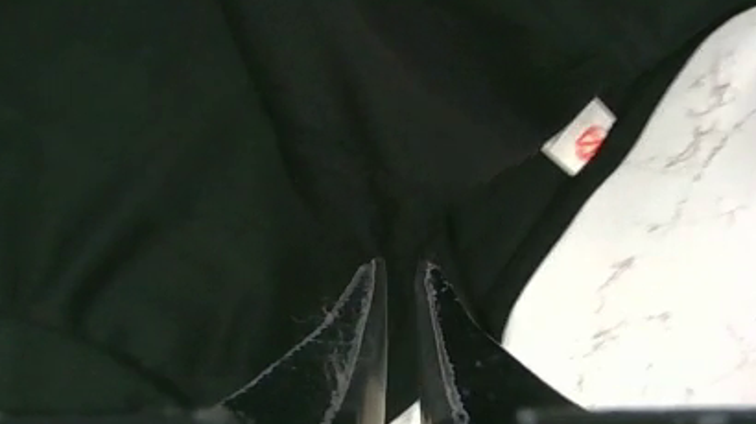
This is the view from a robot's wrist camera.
<question>Which side of centre would the black t-shirt @ x=201, y=26 appear on in a copy of this photo wrongly mirrored left-to-right twice, right or left? Format: JSON</question>
<answer>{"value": "left"}</answer>
<question>Which way should the black t-shirt @ x=201, y=26 slide to reach the nearer side edge of the photo, right or left? Format: JSON</question>
<answer>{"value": "left"}</answer>
<question>Would rotating the camera to the left push the white label @ x=574, y=146 further from the centre of view? Format: JSON</question>
<answer>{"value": "yes"}</answer>
<question>To get farther from the white label @ x=574, y=146, which way should the gripper slide sideways in the camera's view, right or left? Format: JSON</question>
<answer>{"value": "left"}</answer>
